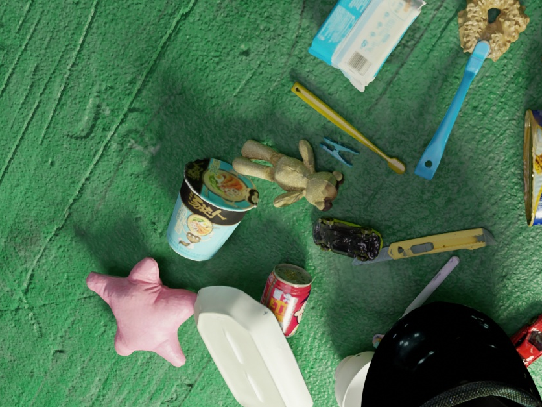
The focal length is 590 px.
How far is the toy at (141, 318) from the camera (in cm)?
93.9
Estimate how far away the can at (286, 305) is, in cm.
88.5
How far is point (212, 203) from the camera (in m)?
0.792
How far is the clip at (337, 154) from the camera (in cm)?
82.1
